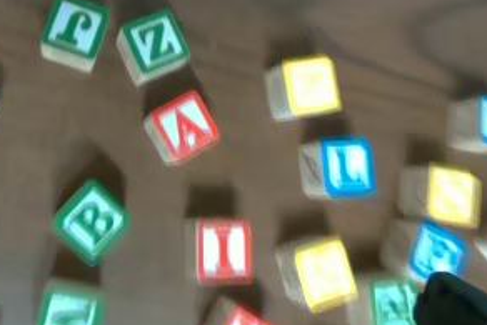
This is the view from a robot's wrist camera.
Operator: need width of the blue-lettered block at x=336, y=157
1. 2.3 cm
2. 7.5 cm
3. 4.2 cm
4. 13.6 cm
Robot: 3. 4.2 cm
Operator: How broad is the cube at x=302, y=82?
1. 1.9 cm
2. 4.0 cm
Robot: 2. 4.0 cm
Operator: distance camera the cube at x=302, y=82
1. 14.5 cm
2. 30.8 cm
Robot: 2. 30.8 cm
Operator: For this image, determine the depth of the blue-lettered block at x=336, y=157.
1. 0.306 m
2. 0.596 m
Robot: 1. 0.306 m
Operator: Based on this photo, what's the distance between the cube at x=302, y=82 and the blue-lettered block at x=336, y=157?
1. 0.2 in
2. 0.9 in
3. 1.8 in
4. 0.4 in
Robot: 3. 1.8 in
